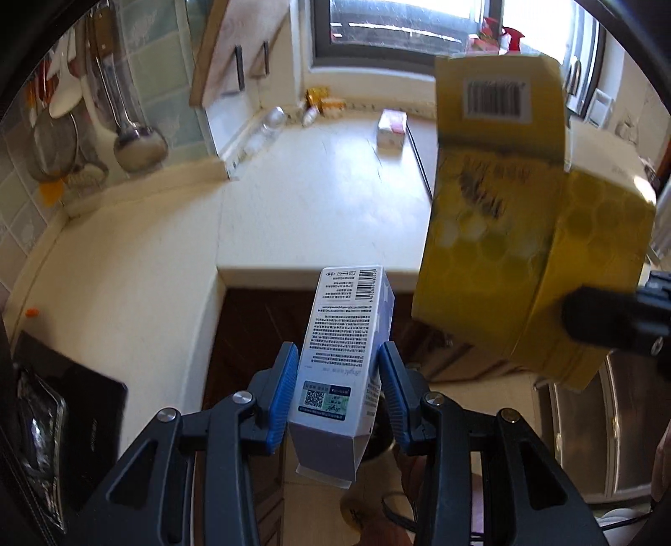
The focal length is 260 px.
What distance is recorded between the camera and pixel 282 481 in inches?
26.82

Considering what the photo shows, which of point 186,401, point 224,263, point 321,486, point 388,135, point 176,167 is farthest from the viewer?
point 321,486

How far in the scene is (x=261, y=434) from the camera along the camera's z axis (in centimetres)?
6.4

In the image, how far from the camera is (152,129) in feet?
0.894

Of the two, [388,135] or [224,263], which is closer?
[224,263]

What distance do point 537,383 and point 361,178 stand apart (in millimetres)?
1150

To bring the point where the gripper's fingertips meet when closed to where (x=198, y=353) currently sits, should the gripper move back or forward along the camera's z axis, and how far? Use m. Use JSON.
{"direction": "forward", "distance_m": 0.102}

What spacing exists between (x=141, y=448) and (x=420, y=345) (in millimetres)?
420

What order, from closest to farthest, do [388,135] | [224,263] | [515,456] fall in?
[515,456] < [224,263] < [388,135]

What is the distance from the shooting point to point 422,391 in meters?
0.080

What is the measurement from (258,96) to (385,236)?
1.502 ft

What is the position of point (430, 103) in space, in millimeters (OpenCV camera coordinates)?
(254, -480, 528)

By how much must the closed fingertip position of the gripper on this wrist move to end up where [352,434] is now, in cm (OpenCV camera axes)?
(0.7, 2.3, -4.3)

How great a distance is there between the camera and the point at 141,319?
233 millimetres

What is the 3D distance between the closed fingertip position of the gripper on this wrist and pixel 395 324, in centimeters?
22.7

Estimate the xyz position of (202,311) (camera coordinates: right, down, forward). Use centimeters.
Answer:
(-13.8, 2.8, 24.5)

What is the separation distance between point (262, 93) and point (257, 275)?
0.466 meters

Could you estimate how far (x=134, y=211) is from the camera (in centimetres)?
35.0

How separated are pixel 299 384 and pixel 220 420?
0.047 metres

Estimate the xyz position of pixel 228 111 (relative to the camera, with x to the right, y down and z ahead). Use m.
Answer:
(-0.182, -0.298, 0.345)

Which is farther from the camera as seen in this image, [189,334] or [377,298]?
[189,334]

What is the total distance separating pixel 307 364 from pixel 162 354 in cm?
19.3

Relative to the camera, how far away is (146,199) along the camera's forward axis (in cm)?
36.7

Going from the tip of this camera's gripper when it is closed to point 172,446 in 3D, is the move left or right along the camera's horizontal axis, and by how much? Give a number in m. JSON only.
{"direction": "left", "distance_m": 0.044}

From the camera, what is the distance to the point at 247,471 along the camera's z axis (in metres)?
0.051

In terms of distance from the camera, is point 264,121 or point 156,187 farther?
point 264,121

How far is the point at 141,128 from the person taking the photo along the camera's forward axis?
26.2 cm
